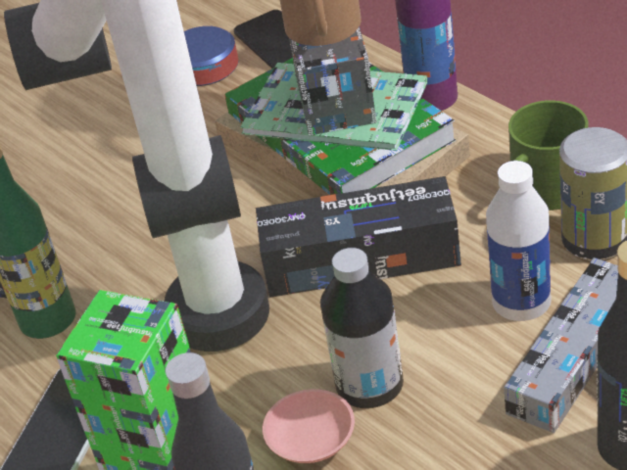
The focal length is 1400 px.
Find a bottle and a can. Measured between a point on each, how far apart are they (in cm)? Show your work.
Bottle: pixel (518, 246), depth ≈ 127.7 cm
Can: pixel (211, 54), depth ≈ 168.5 cm
Difference across the image ≈ 38.4 cm
Depth difference = 168.5 - 127.7 = 40.8 cm
Straight-line distance = √(difference across the image² + depth difference²) = √(38.4² + 40.8²) = 56.0 cm
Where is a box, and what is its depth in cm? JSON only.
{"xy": [563, 352], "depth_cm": 125.5}
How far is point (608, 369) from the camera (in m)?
1.126
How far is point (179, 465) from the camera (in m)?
1.085
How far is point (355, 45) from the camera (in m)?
1.447
